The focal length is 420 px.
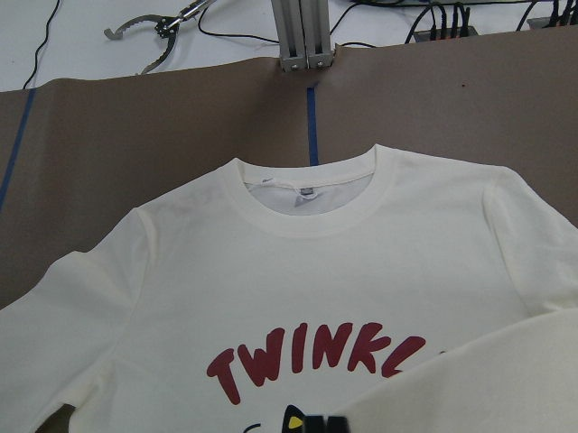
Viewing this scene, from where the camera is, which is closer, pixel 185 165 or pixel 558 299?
pixel 558 299

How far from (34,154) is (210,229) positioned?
27.8 centimetres

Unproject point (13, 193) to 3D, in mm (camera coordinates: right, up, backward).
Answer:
(-350, 27, -527)

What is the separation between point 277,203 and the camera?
0.47m

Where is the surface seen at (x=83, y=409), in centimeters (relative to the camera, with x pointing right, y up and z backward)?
(-20.0, -18.9, -40.3)

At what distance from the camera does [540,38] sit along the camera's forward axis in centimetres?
52.3

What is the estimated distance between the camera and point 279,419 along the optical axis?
14.83 inches

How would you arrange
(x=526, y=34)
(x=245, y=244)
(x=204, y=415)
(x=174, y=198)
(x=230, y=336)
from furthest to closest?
(x=526, y=34)
(x=174, y=198)
(x=245, y=244)
(x=230, y=336)
(x=204, y=415)

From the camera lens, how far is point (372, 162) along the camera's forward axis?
1.571 feet

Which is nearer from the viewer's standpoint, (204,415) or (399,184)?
(204,415)

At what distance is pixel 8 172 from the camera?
0.54m

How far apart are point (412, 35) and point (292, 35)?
0.28 meters

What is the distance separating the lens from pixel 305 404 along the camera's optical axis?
1.245 feet

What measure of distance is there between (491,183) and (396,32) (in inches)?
14.45

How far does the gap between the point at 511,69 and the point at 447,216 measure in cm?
21.9

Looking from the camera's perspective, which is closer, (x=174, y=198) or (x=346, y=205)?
(x=346, y=205)

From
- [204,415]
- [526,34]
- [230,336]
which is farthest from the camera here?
[526,34]

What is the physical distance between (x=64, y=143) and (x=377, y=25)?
1.717 ft

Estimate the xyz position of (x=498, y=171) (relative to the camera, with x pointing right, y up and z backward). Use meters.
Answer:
(0.226, 0.047, -0.454)

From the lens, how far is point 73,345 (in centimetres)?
43.2

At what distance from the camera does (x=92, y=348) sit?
428 millimetres

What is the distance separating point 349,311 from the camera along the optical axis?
411 mm

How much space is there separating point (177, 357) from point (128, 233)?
15.7 centimetres
